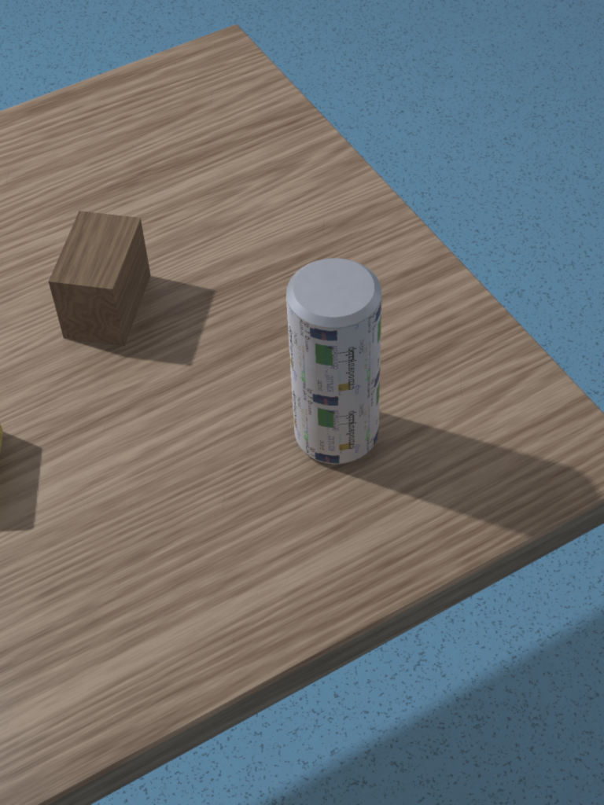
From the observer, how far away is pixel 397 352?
2.828 feet

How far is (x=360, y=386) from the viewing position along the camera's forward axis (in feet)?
2.46

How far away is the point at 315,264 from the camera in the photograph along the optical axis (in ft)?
2.39

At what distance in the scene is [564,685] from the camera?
151.6 centimetres

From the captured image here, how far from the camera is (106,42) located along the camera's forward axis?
2.33m

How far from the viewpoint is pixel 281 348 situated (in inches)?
34.15

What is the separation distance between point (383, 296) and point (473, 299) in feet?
0.20

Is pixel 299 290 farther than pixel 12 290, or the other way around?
pixel 12 290

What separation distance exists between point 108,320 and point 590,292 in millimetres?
1191

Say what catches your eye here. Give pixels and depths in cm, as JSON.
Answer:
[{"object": "can", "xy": [335, 358], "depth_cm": 72.3}]

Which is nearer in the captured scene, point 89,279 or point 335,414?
point 335,414

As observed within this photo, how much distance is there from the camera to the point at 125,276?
2.802ft

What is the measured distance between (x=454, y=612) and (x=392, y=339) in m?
0.78

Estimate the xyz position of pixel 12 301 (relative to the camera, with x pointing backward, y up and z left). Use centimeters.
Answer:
(-90.3, 7.0, 20.2)

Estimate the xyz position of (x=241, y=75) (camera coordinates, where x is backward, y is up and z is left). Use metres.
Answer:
(-1.053, 0.266, 0.049)

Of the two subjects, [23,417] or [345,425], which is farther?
[23,417]

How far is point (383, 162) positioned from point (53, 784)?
1559mm

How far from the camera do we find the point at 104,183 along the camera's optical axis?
3.203 ft
